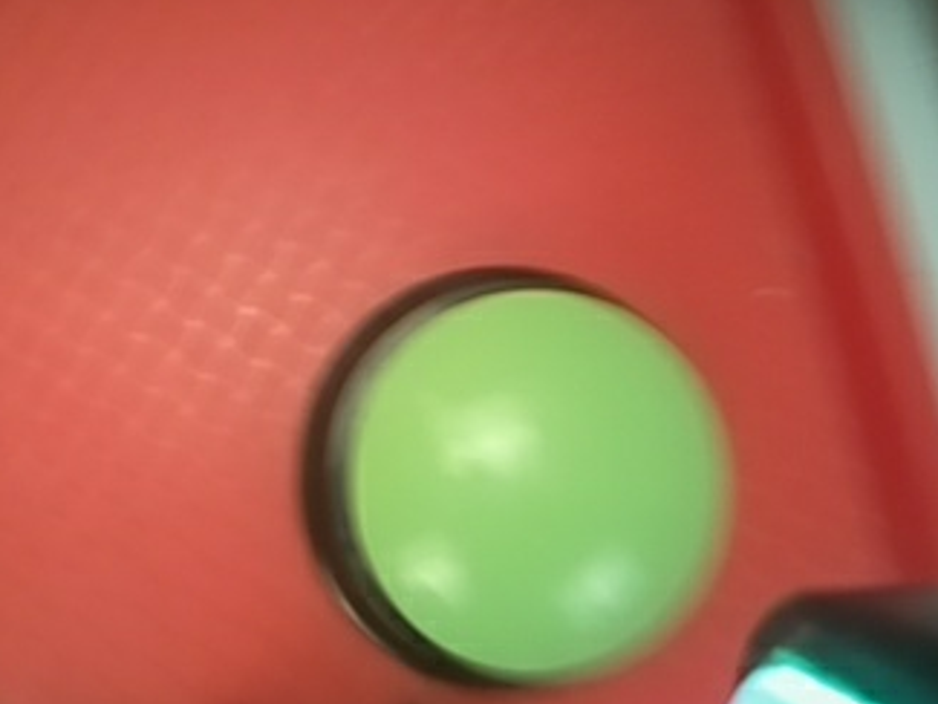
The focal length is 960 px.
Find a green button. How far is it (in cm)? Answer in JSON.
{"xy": [535, 448], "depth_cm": 17.5}
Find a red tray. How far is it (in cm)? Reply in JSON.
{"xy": [67, 200], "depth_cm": 20.6}
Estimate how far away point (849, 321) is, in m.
0.21
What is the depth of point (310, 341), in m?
0.21
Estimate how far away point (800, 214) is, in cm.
22.0
